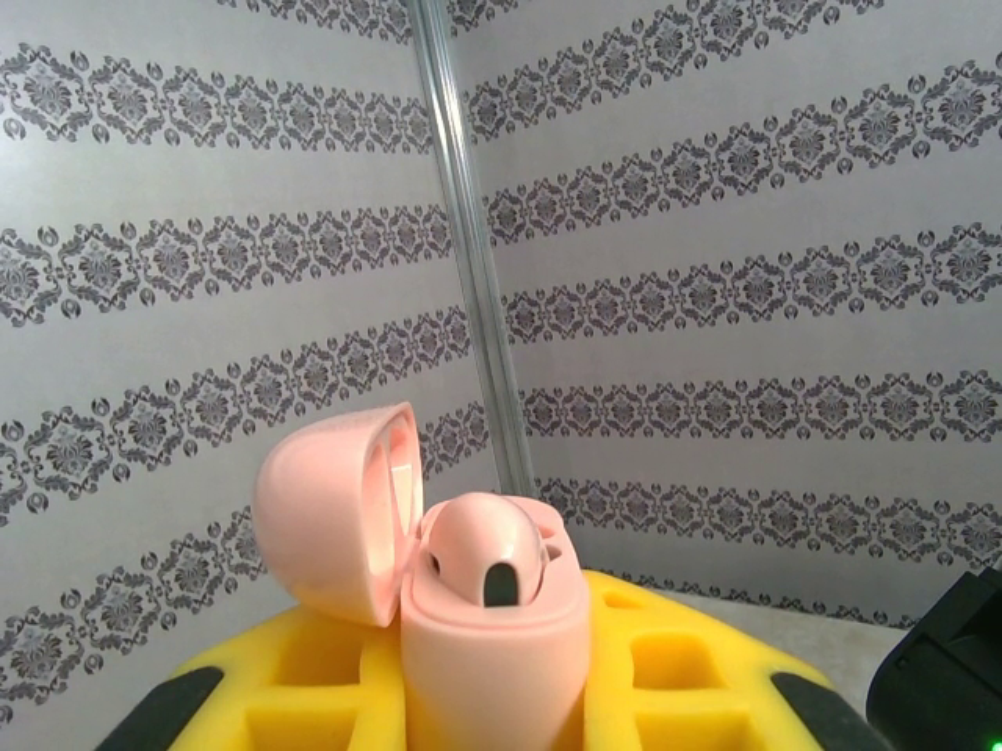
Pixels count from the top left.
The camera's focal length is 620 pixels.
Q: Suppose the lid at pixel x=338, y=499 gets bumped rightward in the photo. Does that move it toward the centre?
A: yes
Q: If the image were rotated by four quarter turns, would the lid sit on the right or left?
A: left
